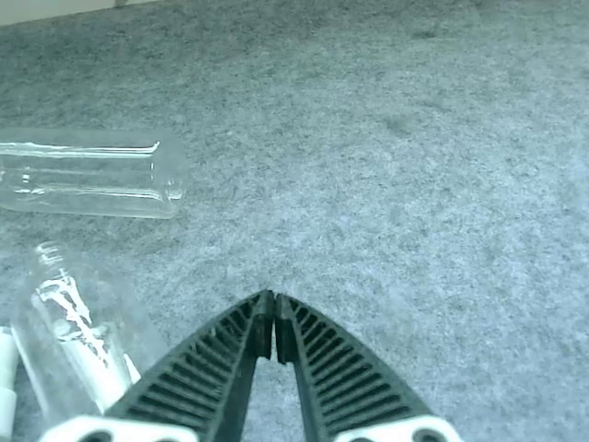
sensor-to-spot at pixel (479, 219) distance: 20.8 centimeters
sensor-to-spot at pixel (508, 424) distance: 15.1 centimeters
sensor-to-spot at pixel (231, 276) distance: 19.1 centimeters
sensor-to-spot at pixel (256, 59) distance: 29.9 centimeters
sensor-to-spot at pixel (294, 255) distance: 19.7 centimeters
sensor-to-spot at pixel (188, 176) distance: 23.0 centimeters
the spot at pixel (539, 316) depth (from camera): 17.6 centimeters
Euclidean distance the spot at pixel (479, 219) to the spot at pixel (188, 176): 15.6 centimeters
